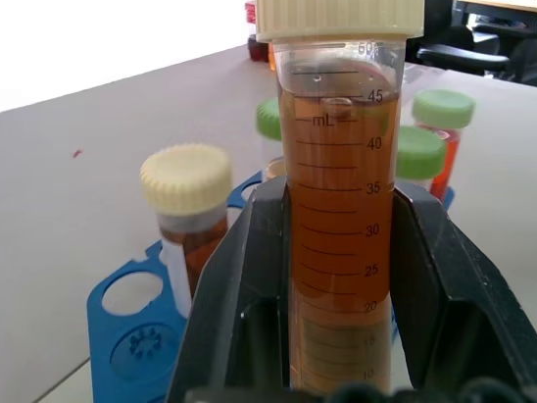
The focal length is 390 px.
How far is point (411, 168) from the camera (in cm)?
16.9
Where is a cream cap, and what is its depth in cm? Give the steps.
Position in the image: (184, 177)
Edges: (140, 179), (231, 179)
Size in pixels = 231 - 140 = 91 px
Real size: about 3.5 cm
Distance = focal length * real size / size in pixels = 390 * 3.5 / 91 = 15.0 cm
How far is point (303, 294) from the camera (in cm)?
9.1
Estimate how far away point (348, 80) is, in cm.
7.2
